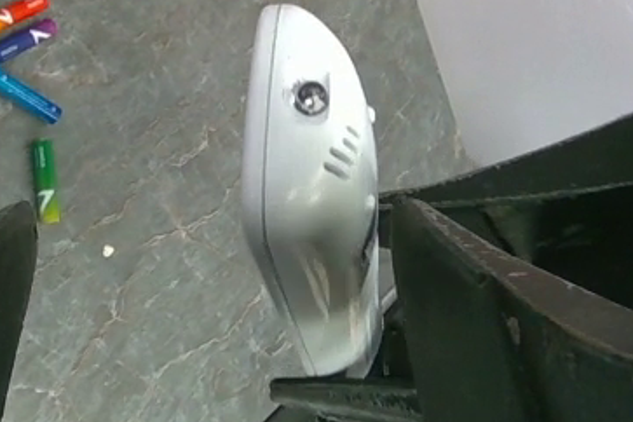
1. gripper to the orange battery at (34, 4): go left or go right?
left
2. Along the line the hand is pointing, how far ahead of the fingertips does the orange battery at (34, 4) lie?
20.3 centimeters
